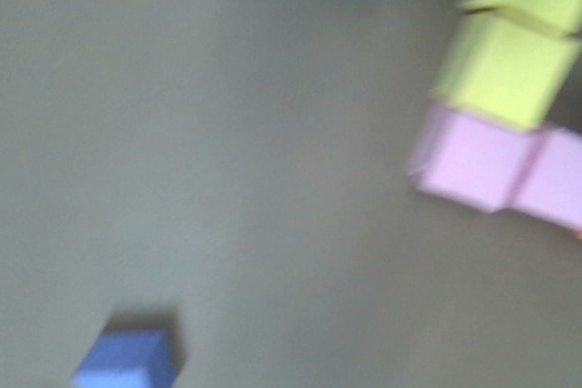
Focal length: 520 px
### Where should a text box go to avoid covering the yellow block at (504, 70), right or left?
Left

### A scanner reads this picture one horizontal line at a time, beginning with the top line. Which of the purple cube at (569, 182) or the yellow block at (504, 70) does it reach first?
The yellow block

### If this picture were rotated 90 degrees counterclockwise, which of the yellow block at (504, 70) or the purple cube at (569, 182) would be further left?
The yellow block

